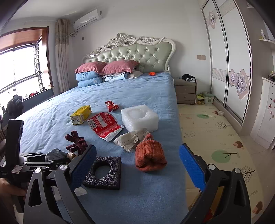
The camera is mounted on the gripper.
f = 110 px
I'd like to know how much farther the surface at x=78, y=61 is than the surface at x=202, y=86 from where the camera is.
0.43m
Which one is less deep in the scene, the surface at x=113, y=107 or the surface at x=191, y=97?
The surface at x=113, y=107
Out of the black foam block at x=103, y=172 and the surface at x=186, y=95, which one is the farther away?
The surface at x=186, y=95
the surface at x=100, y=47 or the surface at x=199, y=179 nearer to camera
The surface at x=199, y=179
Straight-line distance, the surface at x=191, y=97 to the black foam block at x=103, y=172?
1.83m
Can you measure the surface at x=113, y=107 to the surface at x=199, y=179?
0.43m
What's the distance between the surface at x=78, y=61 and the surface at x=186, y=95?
2.72m
